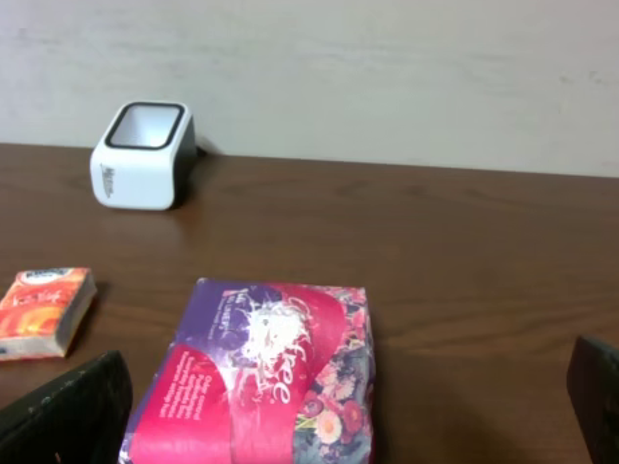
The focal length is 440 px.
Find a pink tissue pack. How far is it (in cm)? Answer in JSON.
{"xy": [255, 401], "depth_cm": 21.2}
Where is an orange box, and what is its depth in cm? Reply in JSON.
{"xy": [26, 331], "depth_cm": 27.8}
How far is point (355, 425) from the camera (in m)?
0.21
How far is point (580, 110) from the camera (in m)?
0.55
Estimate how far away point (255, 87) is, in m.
0.55
